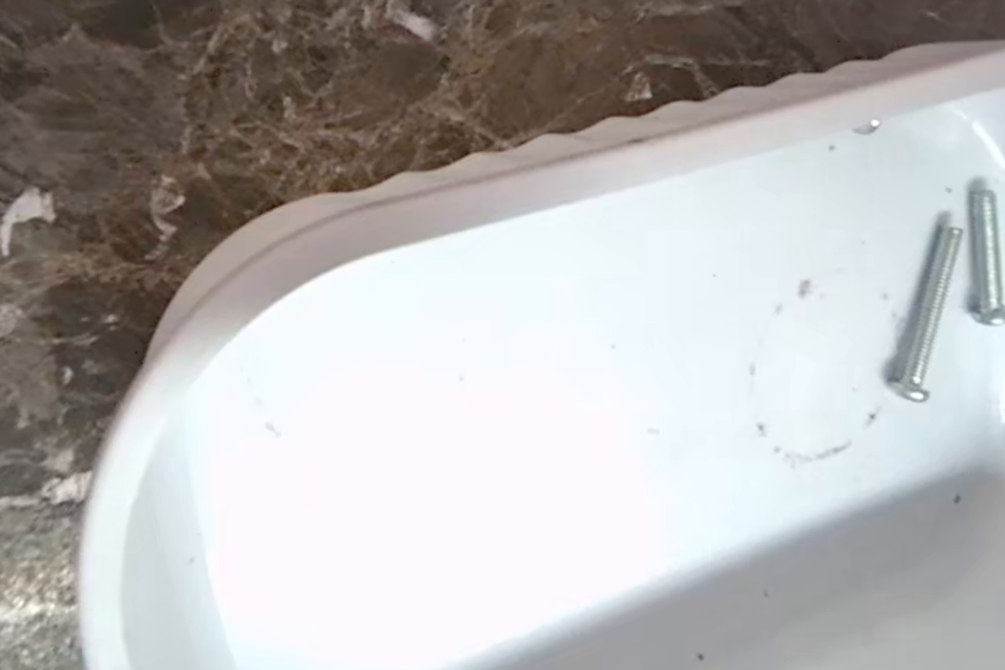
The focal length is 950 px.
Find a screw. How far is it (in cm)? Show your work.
Position in the image: (951, 233)
Endpoints: (906, 397), (944, 215)
Span in pixels = √((944 − 906)² + (397 − 215)²) = 186 px
True span ≈ 4.6 cm
Depth = focal length × true span / span in pixels = 950 × 4.6 / 186 = 23.5 cm
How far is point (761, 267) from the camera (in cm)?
23.0
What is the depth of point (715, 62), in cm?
21.8
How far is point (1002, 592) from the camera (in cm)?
25.1
